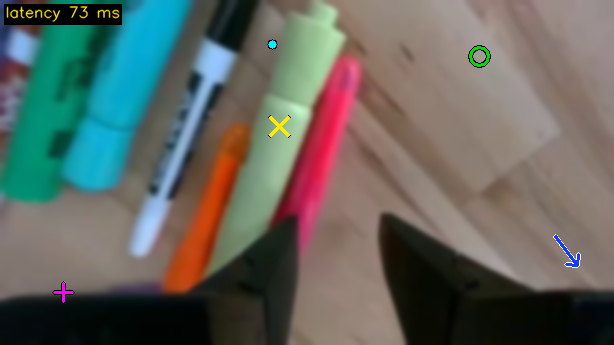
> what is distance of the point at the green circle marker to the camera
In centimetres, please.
About 10.2 cm.
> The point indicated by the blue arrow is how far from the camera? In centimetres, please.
About 12.4 cm.
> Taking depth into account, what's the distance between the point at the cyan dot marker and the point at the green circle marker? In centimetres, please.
About 6.9 cm.
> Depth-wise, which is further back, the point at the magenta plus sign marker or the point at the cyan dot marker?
The point at the magenta plus sign marker.
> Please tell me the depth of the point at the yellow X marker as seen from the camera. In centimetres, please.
About 9.9 cm.
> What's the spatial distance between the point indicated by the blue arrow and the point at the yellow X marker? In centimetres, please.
About 13.0 cm.
